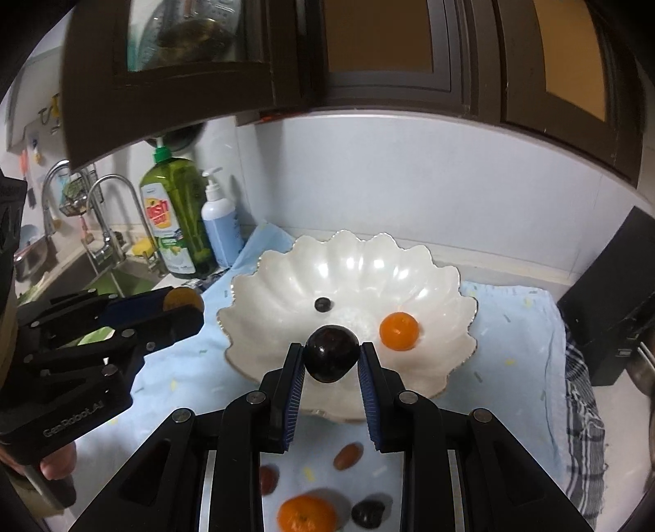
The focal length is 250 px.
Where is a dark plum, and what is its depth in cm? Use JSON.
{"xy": [333, 354], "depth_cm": 11.0}
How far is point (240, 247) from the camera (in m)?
0.43
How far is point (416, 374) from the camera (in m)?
0.24
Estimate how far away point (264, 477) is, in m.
0.17
